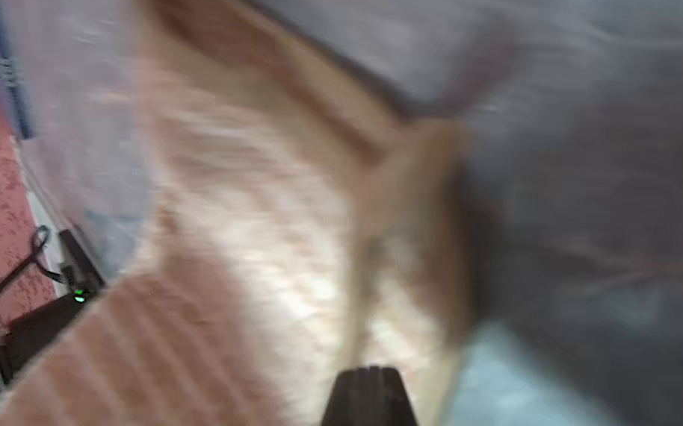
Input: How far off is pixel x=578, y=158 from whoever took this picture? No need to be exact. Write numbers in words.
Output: seventy-seven millimetres
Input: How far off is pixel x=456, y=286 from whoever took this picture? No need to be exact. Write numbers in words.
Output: one hundred seven millimetres
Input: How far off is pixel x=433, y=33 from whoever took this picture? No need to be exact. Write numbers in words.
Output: eighty-eight millimetres
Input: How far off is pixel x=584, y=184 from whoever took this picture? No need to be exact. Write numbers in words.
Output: seventy-eight millimetres
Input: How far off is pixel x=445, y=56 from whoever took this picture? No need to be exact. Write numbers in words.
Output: eighty-eight millimetres
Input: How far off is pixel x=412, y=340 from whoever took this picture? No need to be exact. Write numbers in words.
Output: one hundred fifteen millimetres
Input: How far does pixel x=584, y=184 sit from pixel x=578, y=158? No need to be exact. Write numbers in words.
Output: four millimetres
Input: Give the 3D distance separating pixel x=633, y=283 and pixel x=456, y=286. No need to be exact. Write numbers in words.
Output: thirty-five millimetres
